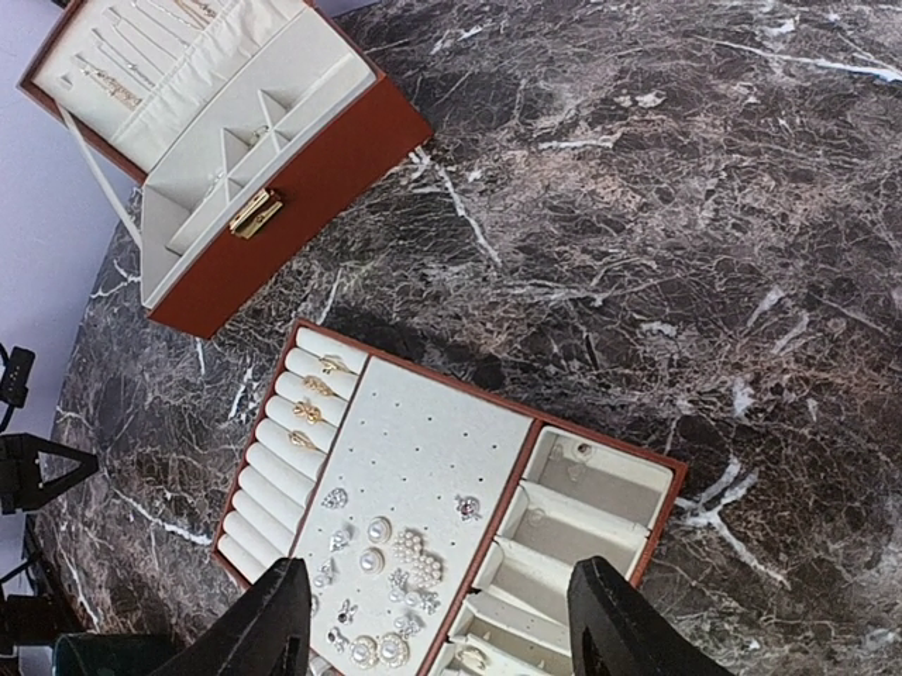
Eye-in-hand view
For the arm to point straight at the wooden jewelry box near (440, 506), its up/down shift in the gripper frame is 58 mm down.
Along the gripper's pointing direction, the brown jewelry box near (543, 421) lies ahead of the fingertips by 89 mm.
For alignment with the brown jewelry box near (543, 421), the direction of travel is right.
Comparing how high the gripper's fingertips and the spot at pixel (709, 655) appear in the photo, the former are higher.
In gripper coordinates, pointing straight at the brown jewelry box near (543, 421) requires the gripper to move down.
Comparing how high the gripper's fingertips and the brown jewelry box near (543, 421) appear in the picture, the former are lower.
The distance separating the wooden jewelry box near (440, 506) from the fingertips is 100 mm.
